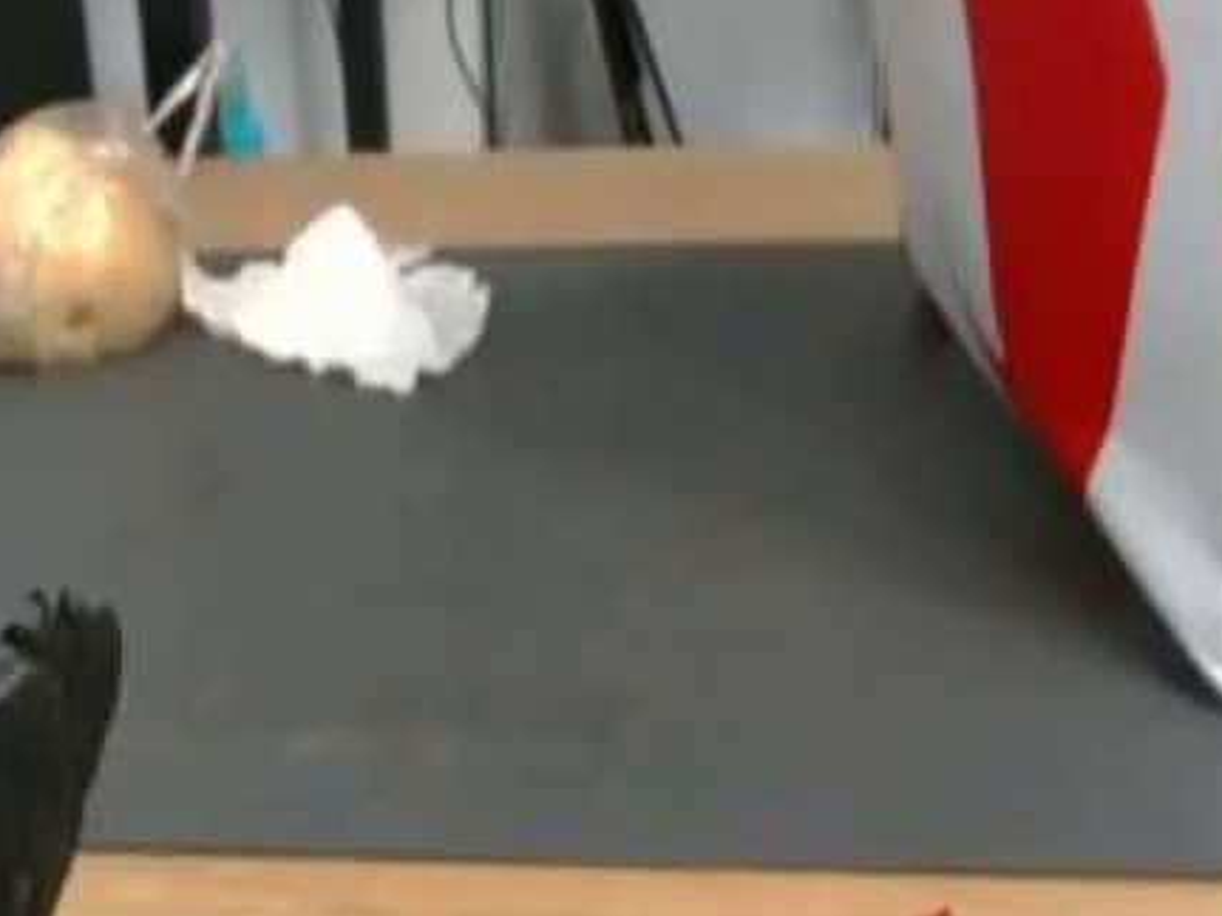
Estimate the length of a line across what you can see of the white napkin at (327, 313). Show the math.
Physical size: about 5.5 cm
Edge pixels: (304, 367), (366, 224)
Size in pixels = sqrt((366 - 304)^2 + (367 - 224)^2) = 156 px
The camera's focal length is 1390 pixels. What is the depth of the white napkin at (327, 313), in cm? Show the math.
Distance from the camera = focal length * physical size / size in pixels = 1390 * 5.5 / 156 = 49.0 cm
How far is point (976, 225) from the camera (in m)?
0.30
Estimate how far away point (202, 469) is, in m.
0.41
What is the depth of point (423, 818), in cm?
25.9
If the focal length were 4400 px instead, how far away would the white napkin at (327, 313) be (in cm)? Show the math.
Distance from the camera = focal length * physical size / size in pixels = 4400 * 5.5 / 156 = 155.1 cm
